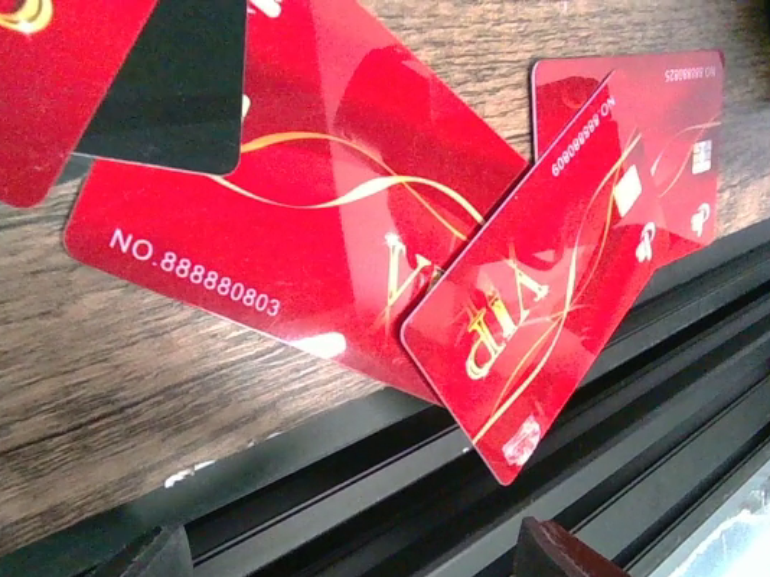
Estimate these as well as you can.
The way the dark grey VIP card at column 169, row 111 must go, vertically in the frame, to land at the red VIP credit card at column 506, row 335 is down.
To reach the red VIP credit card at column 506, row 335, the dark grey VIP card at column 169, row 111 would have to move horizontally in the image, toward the right.
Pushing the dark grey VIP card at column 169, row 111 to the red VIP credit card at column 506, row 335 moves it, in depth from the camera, farther
